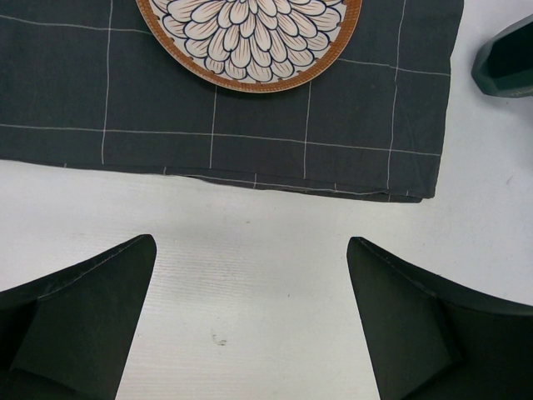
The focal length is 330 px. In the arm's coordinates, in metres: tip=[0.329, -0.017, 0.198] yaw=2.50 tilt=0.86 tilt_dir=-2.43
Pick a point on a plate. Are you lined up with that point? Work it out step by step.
Plate: pixel (258, 46)
Where the gripper would land if it went straight down: (213, 213)
Gap right in the image ~ 0.042 m
Gap up in the image ~ 0.161 m
Image right, in the arm's axes = (cos(yaw), sin(yaw)) = (cos(2.50), sin(2.50)) = (-0.801, 0.598)
Image up, in the arm's axes = (-sin(yaw), cos(yaw)) = (-0.598, -0.801)
Move = gap right * image right + gap up * image up = 0.042 * (-0.801, 0.598) + 0.161 * (-0.598, -0.801) = (-0.130, -0.104) m
Target = tip + move = (0.329, -0.017) + (-0.130, -0.104) = (0.199, -0.121) m
Length of the move = sqrt((-0.130)**2 + (-0.104)**2) = 0.166 m
Lined up (within 0.02 m)? 0.166 >= 0.02, so no
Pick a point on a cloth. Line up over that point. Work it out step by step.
Cloth: pixel (95, 97)
Where the gripper would land if it went straight down: (213, 213)
Gap right in the image ~ -0.105 m
Gap up in the image ~ 0.105 m
Image right, in the arm's axes = (cos(yaw), sin(yaw)) = (cos(2.50), sin(2.50)) = (-0.801, 0.598)
Image up, in the arm's axes = (-sin(yaw), cos(yaw)) = (-0.598, -0.801)
Move = gap right * image right + gap up * image up = -0.105 * (-0.801, 0.598) + 0.105 * (-0.598, -0.801) = (0.021, -0.147) m
Target = tip + move = (0.329, -0.017) + (0.021, -0.147) = (0.350, -0.164) m
Length of the move = sqrt(0.021**2 + (-0.147)**2) = 0.148 m
Already lined up (within 0.02 m)? 0.148 >= 0.02, so no
